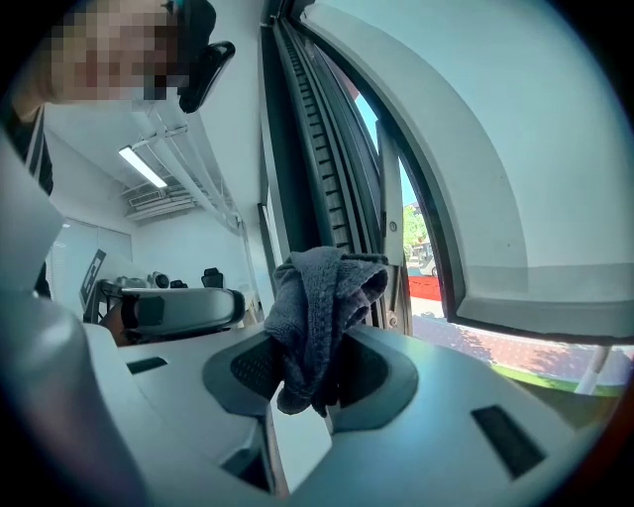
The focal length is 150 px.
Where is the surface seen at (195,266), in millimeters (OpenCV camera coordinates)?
(-2872, 407, 2991)

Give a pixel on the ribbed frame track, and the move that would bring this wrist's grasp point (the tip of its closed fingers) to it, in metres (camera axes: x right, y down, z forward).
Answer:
(315,130), offset (0.006, -0.166, 0.013)

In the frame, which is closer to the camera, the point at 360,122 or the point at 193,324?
the point at 193,324

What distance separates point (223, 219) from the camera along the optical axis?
2.565m

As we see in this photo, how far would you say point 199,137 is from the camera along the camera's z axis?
0.802m

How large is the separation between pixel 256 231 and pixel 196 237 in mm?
1839

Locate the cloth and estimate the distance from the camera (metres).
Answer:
[322,303], 0.079 metres

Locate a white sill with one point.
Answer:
(555, 296)

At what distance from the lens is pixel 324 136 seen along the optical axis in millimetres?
119

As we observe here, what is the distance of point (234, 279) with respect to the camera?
323.4 centimetres

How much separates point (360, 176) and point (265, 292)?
282.5 centimetres

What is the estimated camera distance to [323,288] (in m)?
0.083

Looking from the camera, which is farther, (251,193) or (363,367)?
(251,193)

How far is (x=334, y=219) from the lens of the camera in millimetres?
116

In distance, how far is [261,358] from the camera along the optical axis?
6.9cm

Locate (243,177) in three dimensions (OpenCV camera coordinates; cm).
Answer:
(-62.1, -61.2, 112.7)

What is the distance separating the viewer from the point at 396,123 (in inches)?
5.50

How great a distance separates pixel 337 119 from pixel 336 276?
148 millimetres

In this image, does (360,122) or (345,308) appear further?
(360,122)

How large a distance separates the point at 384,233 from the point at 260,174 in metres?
1.307
